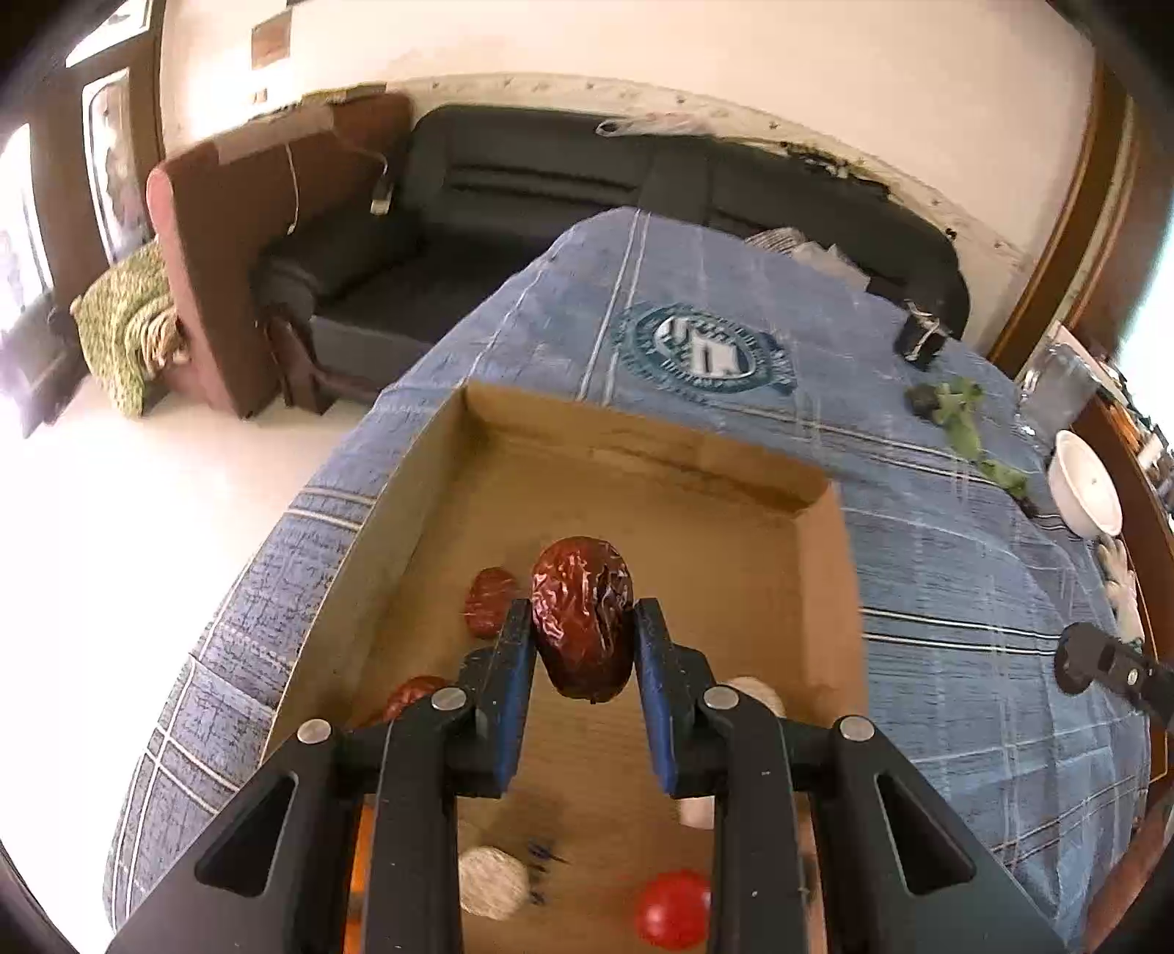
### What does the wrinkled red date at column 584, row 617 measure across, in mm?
~25 mm

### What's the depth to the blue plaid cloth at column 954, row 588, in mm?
~224 mm

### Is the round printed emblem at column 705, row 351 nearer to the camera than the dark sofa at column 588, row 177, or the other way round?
the round printed emblem

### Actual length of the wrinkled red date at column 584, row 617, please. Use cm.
~4 cm

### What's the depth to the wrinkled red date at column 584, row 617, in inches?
~4 in

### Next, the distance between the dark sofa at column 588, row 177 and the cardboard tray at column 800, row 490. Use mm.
~1217 mm

